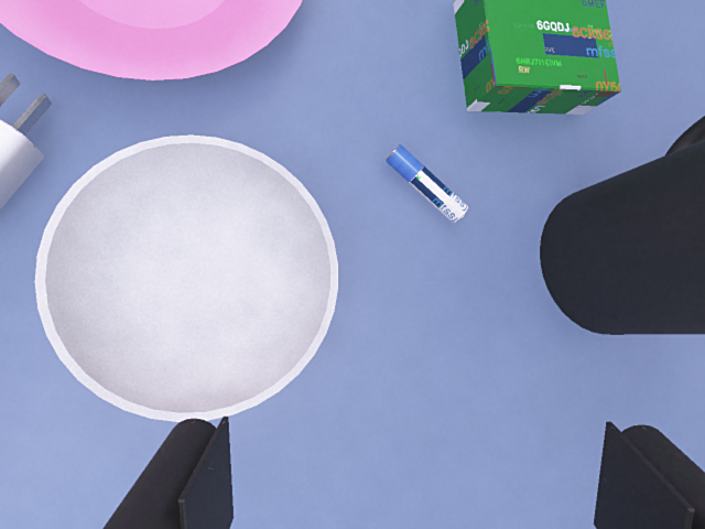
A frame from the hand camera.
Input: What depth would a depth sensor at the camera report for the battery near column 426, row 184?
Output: It's 22.6 cm away.
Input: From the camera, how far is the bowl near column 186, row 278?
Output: It's about 19.8 cm away.
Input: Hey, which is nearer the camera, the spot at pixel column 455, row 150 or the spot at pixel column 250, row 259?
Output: The closer one is the spot at pixel column 250, row 259.
